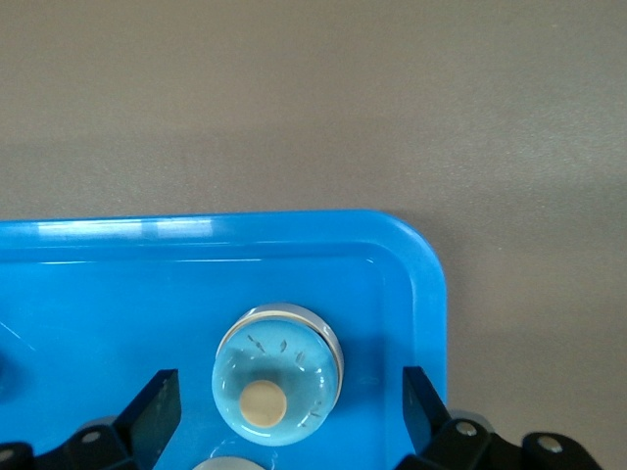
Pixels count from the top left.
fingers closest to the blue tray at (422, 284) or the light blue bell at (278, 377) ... the light blue bell
